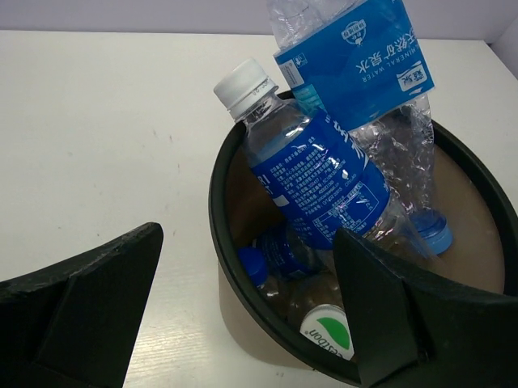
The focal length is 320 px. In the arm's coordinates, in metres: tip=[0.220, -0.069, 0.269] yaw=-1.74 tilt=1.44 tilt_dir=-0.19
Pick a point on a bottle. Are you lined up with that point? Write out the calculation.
Bottle: pixel (326, 186)
Spot straight below the gripper: (241, 245)
Gap right in the image ≈ 0.043 m
Gap up in the image ≈ 0.032 m
Image right, in the arm's axes = (cos(yaw), sin(yaw)) = (cos(-1.74), sin(-1.74)) = (-0.168, -0.986)
Image up, in the arm's axes = (-sin(yaw), cos(yaw)) = (0.986, -0.168)
Move = gap right × image right + gap up × image up = 0.043 × (-0.168, -0.986) + 0.032 × (0.986, -0.168) = (0.024, -0.048) m
New position = tip + move = (0.220, -0.069) + (0.024, -0.048) = (0.244, -0.117) m
Distance to move = √(0.024² + (-0.048)²) = 0.054 m
Lined up (within 0.02 m)? 0.054 ≥ 0.02, so no
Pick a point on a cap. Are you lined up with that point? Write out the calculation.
Cap: pixel (247, 84)
Spot straight below the gripper: (241, 245)
Gap right in the image ≈ -0.004 m
Gap up in the image ≈ 0.079 m
Image right, in the arm's axes = (cos(yaw), sin(yaw)) = (cos(-1.74), sin(-1.74)) = (-0.168, -0.986)
Image up, in the arm's axes = (-sin(yaw), cos(yaw)) = (0.986, -0.168)
Move = gap right × image right + gap up × image up = -0.004 × (-0.168, -0.986) + 0.079 × (0.986, -0.168) = (0.079, -0.009) m
New position = tip + move = (0.220, -0.069) + (0.079, -0.009) = (0.299, -0.078) m
Distance to move = √(0.079² + (-0.009)²) = 0.080 m
Lined up (within 0.02 m)? 0.080 ≥ 0.02, so no
